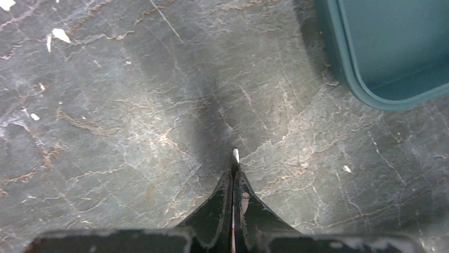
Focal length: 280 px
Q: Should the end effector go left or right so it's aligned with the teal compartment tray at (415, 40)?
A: right
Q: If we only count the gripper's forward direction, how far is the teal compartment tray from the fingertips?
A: 1.7in
